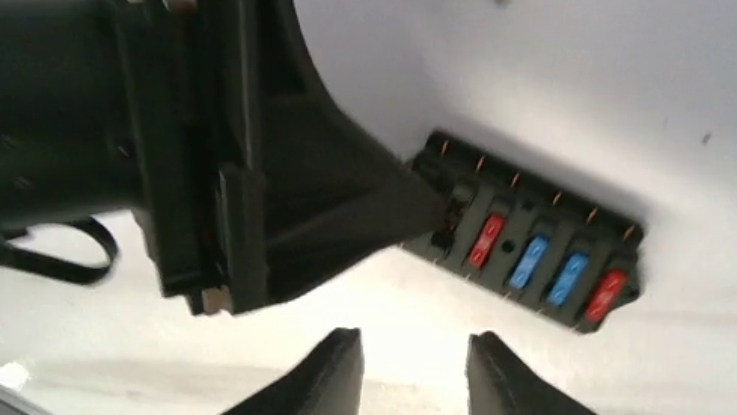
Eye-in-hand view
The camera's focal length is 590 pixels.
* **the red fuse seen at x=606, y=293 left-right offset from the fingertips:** right 7.6 centimetres
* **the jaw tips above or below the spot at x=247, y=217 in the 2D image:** below
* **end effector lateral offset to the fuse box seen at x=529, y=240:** right 4.6 centimetres
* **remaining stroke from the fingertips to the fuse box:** 7.6 centimetres
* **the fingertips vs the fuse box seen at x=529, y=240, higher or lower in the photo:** lower
